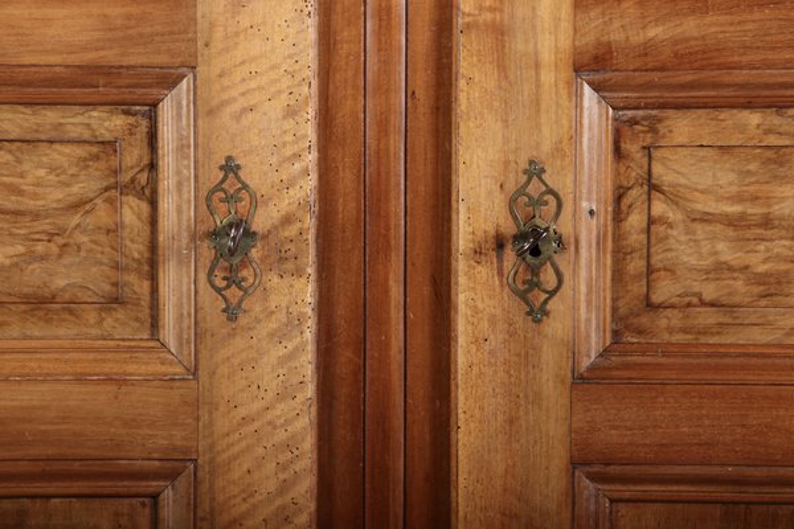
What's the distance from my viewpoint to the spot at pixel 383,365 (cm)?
105.9
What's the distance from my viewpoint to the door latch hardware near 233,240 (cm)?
103.3
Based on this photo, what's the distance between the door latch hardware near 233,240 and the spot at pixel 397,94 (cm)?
18.7
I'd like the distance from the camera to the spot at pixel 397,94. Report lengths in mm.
1049
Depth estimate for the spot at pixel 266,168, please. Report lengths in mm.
1046
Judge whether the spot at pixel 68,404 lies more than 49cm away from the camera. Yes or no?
yes
